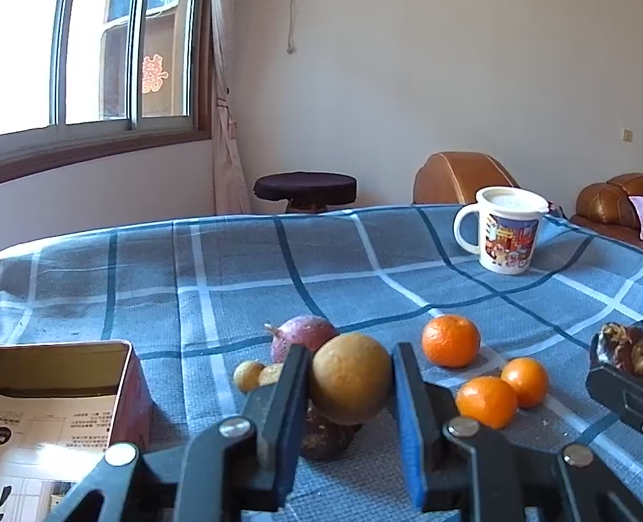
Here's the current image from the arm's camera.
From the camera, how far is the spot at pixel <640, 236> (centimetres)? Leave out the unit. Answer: 170.1
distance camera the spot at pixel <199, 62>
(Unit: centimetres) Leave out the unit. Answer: 206.3
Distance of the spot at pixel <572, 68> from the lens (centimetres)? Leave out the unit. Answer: 197.9
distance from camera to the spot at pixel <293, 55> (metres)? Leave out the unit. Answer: 2.327
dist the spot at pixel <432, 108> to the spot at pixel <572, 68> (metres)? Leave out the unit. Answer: 1.105
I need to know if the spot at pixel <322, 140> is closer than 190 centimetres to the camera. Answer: no
